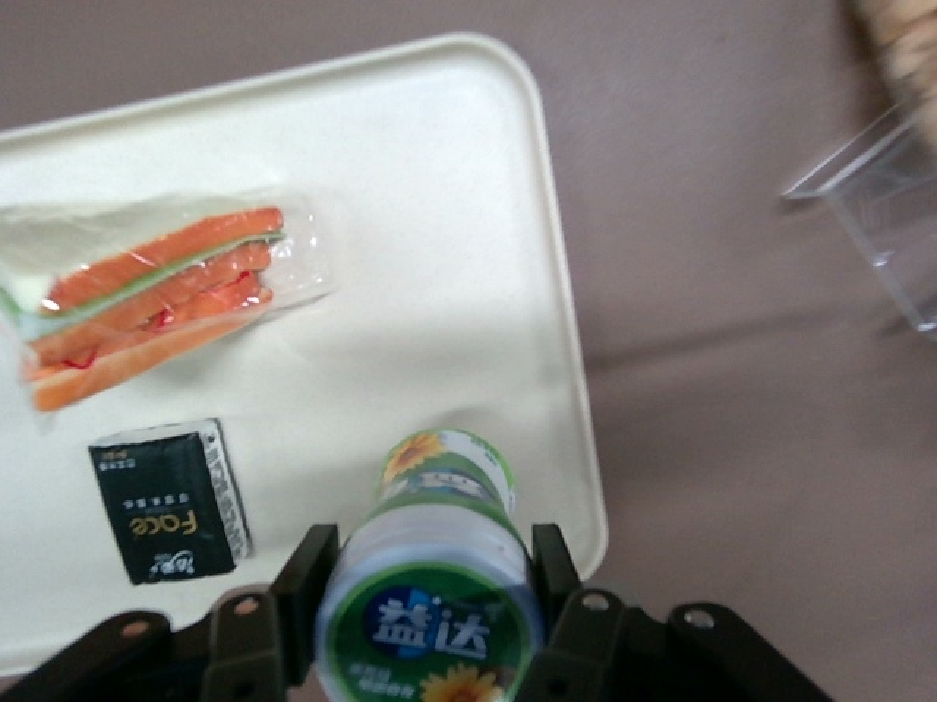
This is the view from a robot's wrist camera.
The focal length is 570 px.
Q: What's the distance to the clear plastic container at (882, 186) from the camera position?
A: 251 millimetres
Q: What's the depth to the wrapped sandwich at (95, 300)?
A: 182 millimetres
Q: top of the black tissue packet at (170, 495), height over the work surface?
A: 32 millimetres
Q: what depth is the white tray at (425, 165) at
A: 256 millimetres
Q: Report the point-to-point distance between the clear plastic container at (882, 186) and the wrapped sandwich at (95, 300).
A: 319 millimetres
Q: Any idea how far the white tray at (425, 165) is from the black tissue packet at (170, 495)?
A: 193 millimetres
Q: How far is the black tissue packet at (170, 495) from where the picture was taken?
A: 261 millimetres
